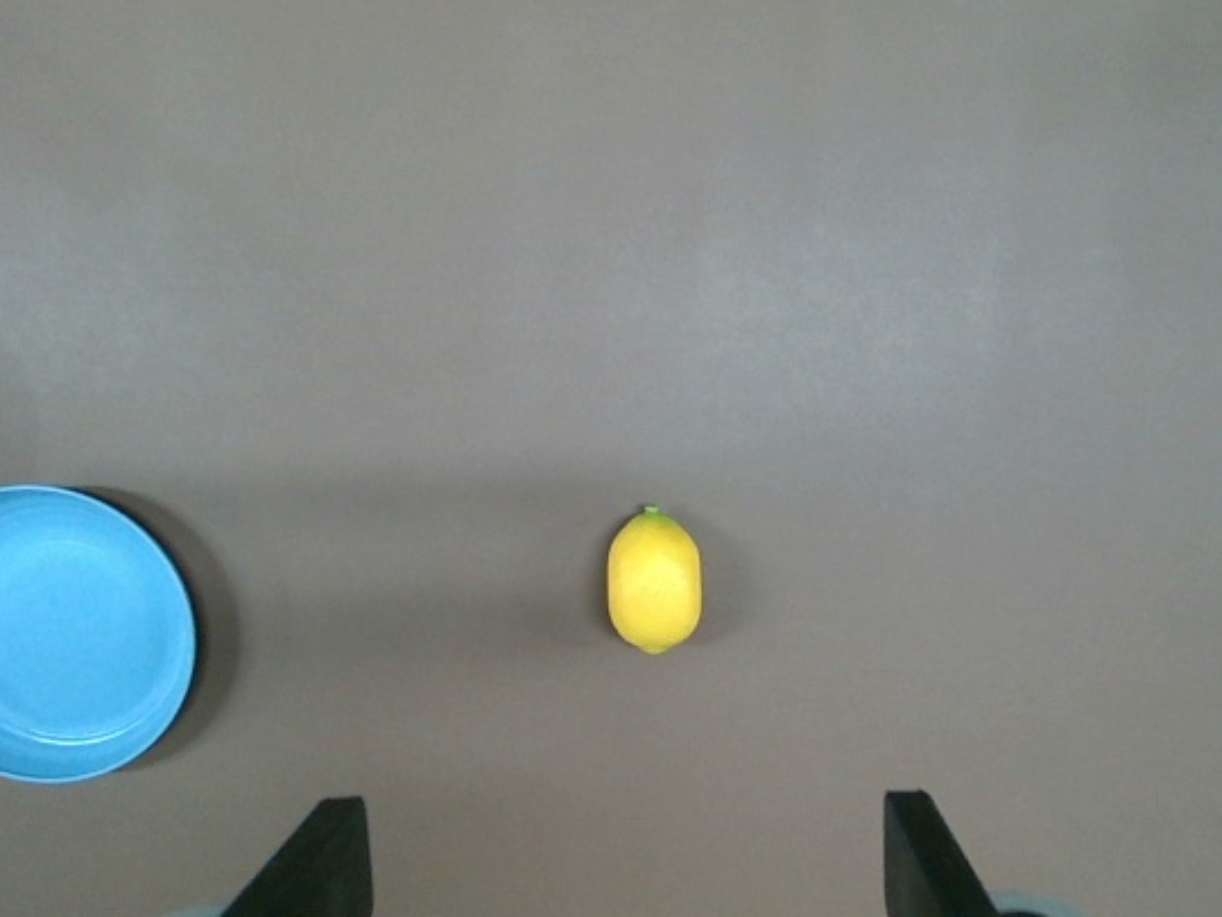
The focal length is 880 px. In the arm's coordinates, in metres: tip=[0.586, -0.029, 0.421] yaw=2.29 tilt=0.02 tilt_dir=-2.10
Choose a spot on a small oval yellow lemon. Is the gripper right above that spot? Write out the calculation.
Small oval yellow lemon: at (652, 567)
Going straight down, the gripper lands at: (667, 519)
Error right in the picture ≈ -0.009 m
Error up in the picture ≈ -0.025 m
Picture right, in the arm's axes = (cos(yaw), sin(yaw)) = (cos(2.29), sin(2.29)) = (-0.659, 0.752)
Picture up, in the arm's axes = (-sin(yaw), cos(yaw)) = (-0.752, -0.659)
Move = error right × picture right + error up × picture up = -0.009 × (-0.659, 0.752) + (-0.025) × (-0.752, -0.659) = (0.025, 0.010) m
Goal = tip + move = (0.586, -0.029) + (0.025, 0.010) = (0.611, -0.019) m
Length of the move = √(0.025² + 0.010²) = 0.027 m
Lined up (within 0.02 m)? 0.027 ≥ 0.02, so no
